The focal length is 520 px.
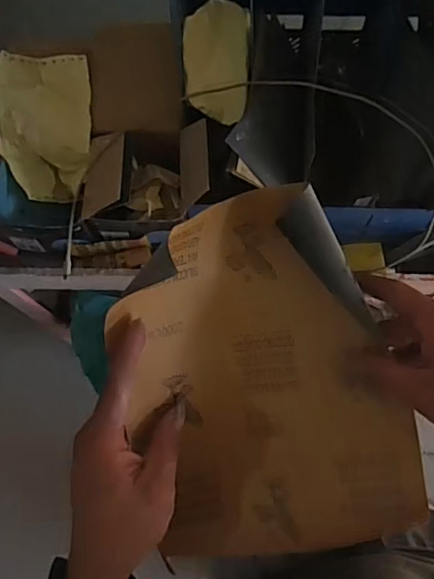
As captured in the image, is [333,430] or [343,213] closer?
[333,430]

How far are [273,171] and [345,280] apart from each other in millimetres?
332

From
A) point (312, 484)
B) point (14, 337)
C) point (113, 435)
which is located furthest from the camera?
point (14, 337)

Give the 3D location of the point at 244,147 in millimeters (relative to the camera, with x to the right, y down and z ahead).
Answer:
(33, -168, 623)

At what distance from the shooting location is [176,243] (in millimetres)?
352

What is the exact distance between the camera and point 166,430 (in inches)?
14.47

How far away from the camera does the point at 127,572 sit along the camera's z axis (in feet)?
1.119

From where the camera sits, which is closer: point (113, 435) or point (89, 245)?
point (113, 435)

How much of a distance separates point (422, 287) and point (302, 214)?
1.416 feet

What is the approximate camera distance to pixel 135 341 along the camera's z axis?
1.124 feet

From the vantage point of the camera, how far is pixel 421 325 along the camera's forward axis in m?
0.336

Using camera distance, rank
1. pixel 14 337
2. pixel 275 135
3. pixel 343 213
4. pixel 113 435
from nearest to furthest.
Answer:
pixel 113 435, pixel 275 135, pixel 343 213, pixel 14 337

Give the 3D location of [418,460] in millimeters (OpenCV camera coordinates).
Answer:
(149, 127, 374)

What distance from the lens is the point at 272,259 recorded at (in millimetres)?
395

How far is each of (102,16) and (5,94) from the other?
0.404 metres

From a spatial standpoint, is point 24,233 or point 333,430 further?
point 24,233

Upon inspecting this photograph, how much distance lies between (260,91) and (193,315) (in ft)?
1.188

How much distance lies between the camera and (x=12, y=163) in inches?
29.92

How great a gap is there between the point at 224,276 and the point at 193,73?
15.72 inches

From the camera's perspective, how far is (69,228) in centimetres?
70.3

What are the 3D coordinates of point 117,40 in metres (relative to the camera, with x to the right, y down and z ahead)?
(-0.143, -0.359, 0.775)

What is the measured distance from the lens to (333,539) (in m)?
0.386

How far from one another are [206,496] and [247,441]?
0.054 m
